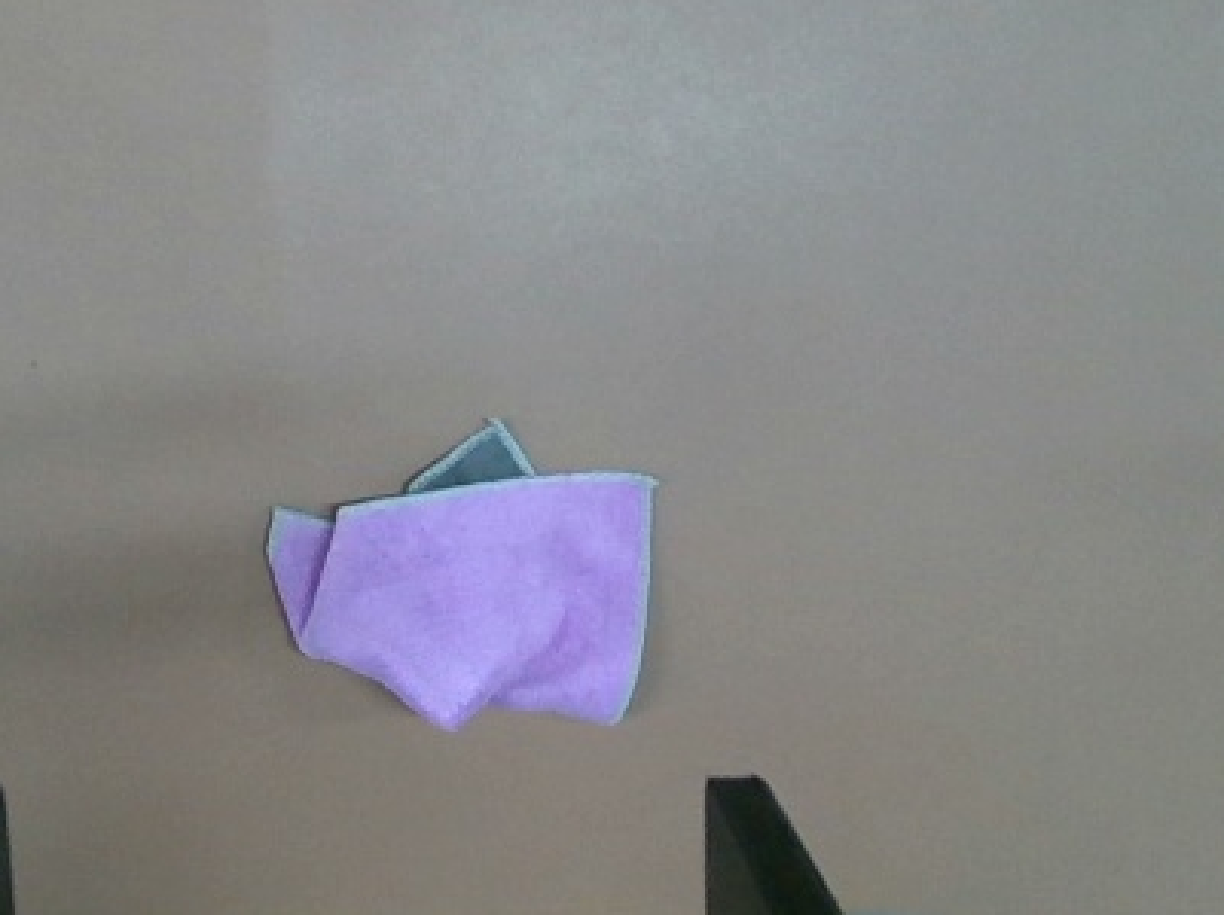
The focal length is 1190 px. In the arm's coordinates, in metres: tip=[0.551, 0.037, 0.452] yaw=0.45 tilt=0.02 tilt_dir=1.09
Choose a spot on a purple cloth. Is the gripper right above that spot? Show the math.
Purple cloth: at (477, 596)
Spot straight below the gripper: (400, 386)
Error right in the picture ≈ 0.039 m
Error up in the picture ≈ -0.106 m
Picture right, in the arm's axes = (cos(yaw), sin(yaw)) = (cos(0.45), sin(0.45)) = (0.900, 0.435)
Picture up, in the arm's axes = (-sin(yaw), cos(yaw)) = (-0.435, 0.900)
Move = error right × picture right + error up × picture up = 0.039 × (0.900, 0.435) + (-0.106) × (-0.435, 0.900) = (0.081, -0.078) m
Target = tip + move = (0.551, 0.037) + (0.081, -0.078) = (0.632, -0.041) m
Length of the move = √(0.081² + (-0.078)²) = 0.112 m
Lined up (within 0.02 m)? 0.112 ≥ 0.02, so no
